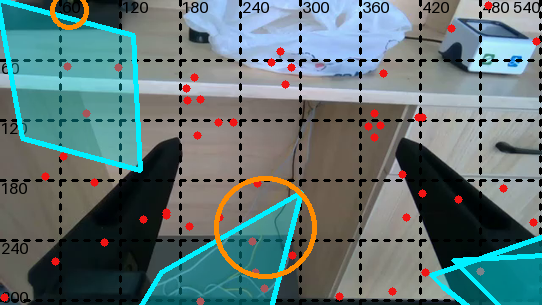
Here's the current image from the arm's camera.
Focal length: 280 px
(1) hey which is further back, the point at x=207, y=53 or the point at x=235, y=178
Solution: The point at x=235, y=178
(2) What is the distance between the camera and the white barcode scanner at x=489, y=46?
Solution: 45cm
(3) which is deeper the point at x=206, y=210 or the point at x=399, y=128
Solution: The point at x=206, y=210
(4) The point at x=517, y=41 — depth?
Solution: 45cm
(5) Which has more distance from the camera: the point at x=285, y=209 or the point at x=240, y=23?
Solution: The point at x=285, y=209
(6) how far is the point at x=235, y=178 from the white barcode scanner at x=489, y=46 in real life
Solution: 85cm
